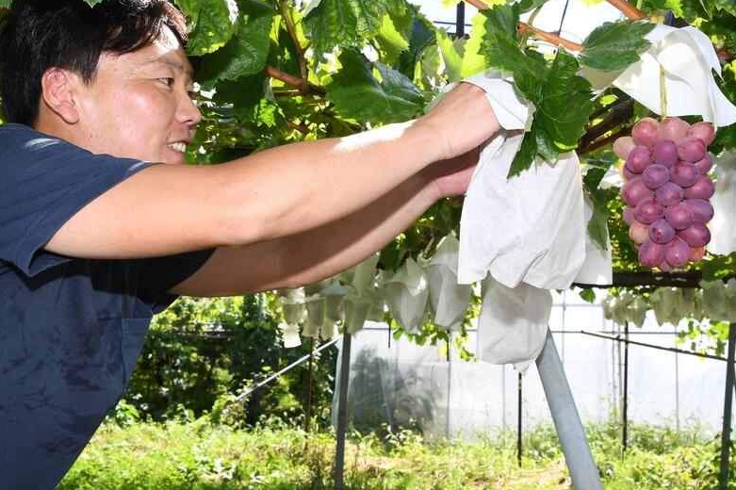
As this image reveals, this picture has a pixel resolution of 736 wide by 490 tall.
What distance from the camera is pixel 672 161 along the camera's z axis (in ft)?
3.27

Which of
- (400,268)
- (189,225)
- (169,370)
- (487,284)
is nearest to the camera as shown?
(189,225)

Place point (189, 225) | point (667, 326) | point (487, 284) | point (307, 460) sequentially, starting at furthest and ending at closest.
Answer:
point (667, 326), point (307, 460), point (487, 284), point (189, 225)

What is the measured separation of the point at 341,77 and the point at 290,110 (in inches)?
30.3

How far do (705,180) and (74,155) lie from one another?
2.49 feet

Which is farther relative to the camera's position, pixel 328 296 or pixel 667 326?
pixel 667 326

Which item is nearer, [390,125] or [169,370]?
[390,125]

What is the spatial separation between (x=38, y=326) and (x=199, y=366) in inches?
421

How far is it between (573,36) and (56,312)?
925mm

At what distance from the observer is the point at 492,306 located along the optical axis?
5.05 ft

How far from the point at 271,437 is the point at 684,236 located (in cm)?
874

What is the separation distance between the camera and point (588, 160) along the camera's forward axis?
74.9 inches

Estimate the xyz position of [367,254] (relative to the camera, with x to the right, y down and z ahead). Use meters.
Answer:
(0.00, 0.02, 1.62)

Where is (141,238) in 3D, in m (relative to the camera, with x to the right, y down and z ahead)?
(-0.27, -0.01, 1.01)

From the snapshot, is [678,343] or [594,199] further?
[678,343]

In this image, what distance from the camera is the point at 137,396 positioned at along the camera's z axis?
427 inches

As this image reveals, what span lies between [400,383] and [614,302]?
3.51 m

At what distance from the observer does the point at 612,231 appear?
203 inches

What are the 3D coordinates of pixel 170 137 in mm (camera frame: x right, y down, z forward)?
(-316, -173, 1354)

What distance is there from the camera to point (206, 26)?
3.74ft

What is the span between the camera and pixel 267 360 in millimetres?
11519

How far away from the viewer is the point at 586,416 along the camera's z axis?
1154cm

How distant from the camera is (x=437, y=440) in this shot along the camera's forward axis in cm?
1061
